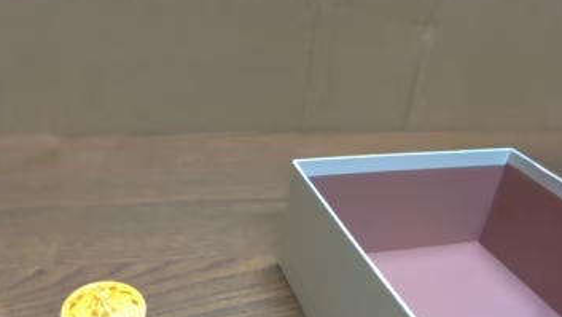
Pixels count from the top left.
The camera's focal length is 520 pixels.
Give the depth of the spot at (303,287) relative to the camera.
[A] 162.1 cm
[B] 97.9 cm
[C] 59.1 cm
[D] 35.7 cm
D
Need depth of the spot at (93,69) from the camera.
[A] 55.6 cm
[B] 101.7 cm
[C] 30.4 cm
A
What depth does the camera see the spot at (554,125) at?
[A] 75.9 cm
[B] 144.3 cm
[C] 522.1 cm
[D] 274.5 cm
A
